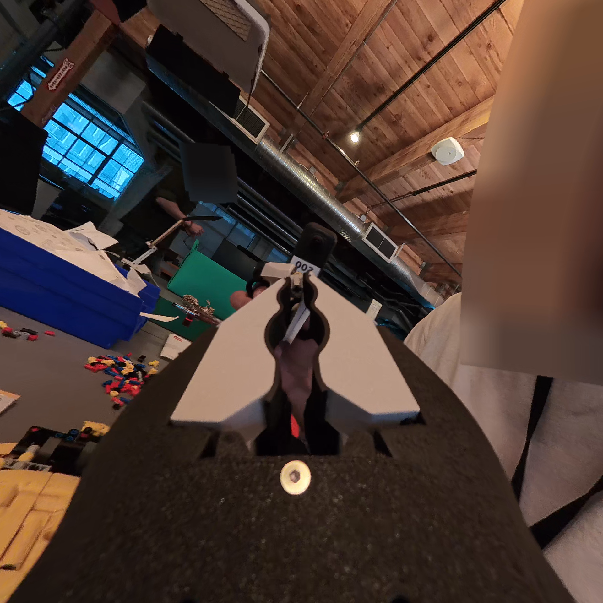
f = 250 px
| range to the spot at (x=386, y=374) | 7.6cm |
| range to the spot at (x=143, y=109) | 472.8cm |
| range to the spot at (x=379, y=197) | 411.6cm |
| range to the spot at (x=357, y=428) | 6.7cm |
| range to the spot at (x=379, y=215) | 465.1cm |
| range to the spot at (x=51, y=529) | 11.2cm |
